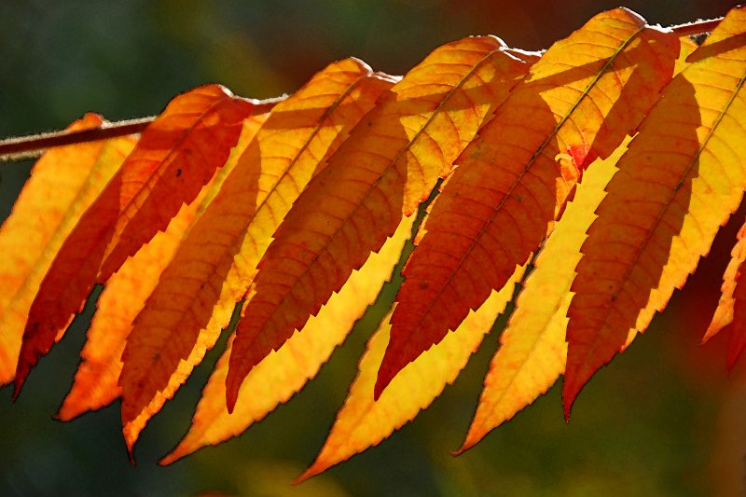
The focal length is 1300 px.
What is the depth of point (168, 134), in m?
0.283
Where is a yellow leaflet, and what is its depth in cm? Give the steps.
Pixel: (237, 235)
Edge pixels: (125, 436), (354, 59)
Span in the image = √((354 - 125)² + (436 - 59)²) = 441 px
Real span ≈ 9.2 cm
Distance from the camera = focal length × real span / span in the image = 1300 × 9.2 / 441 = 27.1 cm
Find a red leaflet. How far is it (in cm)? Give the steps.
Pixel: (134, 208)
Edge pixels: (14, 395), (227, 90)
Span in the image = √((227 - 14)² + (395 - 90)²) = 372 px
Real span ≈ 7.9 cm
Distance from the camera = focal length × real span / span in the image = 1300 × 7.9 / 372 = 27.6 cm
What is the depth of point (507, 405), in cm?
27.7
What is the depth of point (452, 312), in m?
0.248
